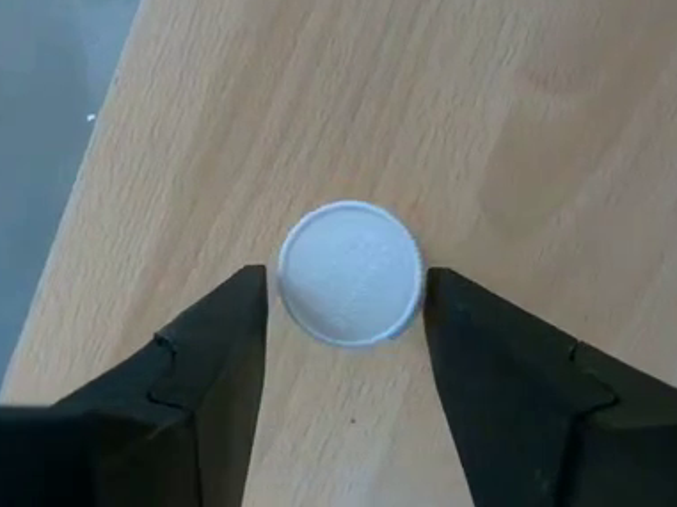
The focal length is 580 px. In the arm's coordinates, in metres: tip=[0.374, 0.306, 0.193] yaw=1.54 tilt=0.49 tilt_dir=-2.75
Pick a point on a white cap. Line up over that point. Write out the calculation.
White cap: pixel (349, 264)
Where the gripper would land: (357, 295)
Gap right in the picture ≈ 0.000 m
Gap up in the picture ≈ 0.006 m
Picture right, in the arm's axes = (cos(yaw), sin(yaw)) = (cos(1.54), sin(1.54)) = (0.031, 1.000)
Picture up, in the arm's axes = (-sin(yaw), cos(yaw)) = (-1.000, 0.031)
Move = gap right × picture right + gap up × picture up = 0.000 × (0.031, 1.000) + 0.006 × (-1.000, 0.031) = (-0.006, 0.000) m
Target = tip + move = (0.374, 0.306) + (-0.006, 0.000) = (0.368, 0.306) m
Length of the move = √((-0.006)² + 0.000²) = 0.006 m
Already lined up (within 0.02 m)? 0.006 < 0.02, so yes
